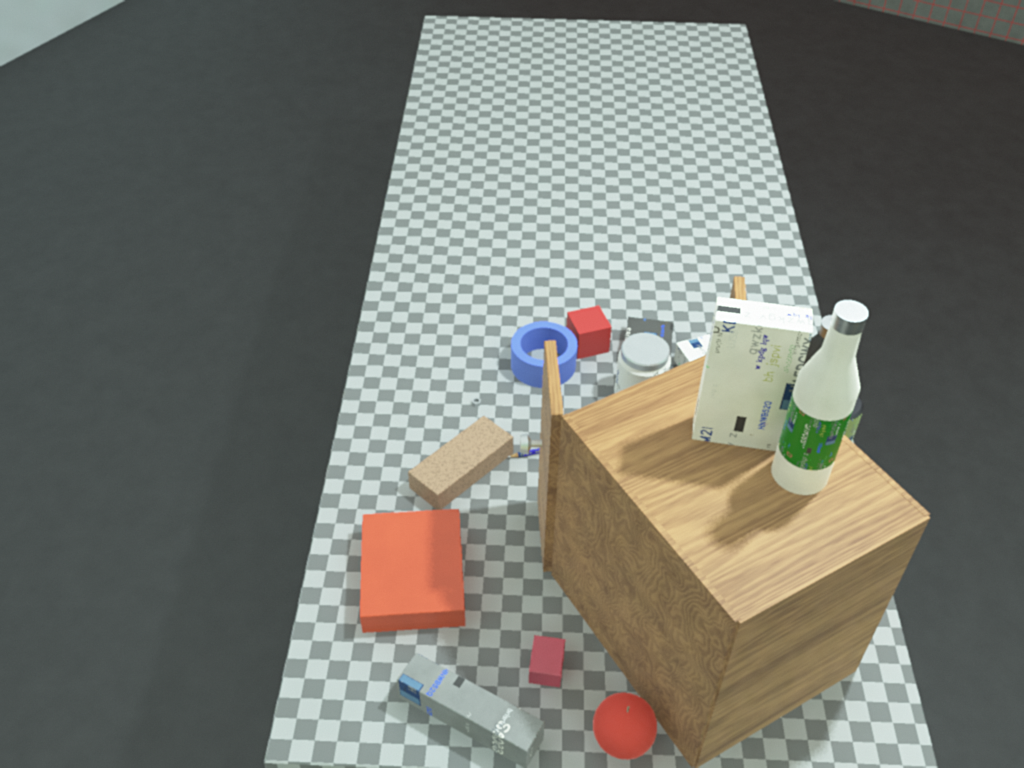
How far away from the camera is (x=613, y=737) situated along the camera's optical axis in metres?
1.172

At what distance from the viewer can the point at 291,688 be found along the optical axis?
50.05 inches

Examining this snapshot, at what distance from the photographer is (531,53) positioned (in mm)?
2416

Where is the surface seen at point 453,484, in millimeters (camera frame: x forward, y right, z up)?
(1457, -82, -141)

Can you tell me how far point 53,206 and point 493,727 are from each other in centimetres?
253.6

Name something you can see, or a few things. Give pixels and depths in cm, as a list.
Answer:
- box (411,571): 134.7 cm

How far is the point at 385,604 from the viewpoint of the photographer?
4.304 feet

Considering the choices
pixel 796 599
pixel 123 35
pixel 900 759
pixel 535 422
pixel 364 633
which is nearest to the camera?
pixel 796 599

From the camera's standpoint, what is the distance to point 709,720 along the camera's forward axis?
1.123 m

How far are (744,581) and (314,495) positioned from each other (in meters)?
1.494

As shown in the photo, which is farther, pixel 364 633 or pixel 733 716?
pixel 364 633

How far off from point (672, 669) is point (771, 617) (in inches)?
7.04

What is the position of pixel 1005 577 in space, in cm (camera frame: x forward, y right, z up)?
(220.9, 105.2, -41.3)

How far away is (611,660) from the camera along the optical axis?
1.303m

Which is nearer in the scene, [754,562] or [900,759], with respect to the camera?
[754,562]

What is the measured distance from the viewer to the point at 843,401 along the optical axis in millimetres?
997

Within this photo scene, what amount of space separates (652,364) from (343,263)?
1.596 metres

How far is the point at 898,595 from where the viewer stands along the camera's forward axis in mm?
2175
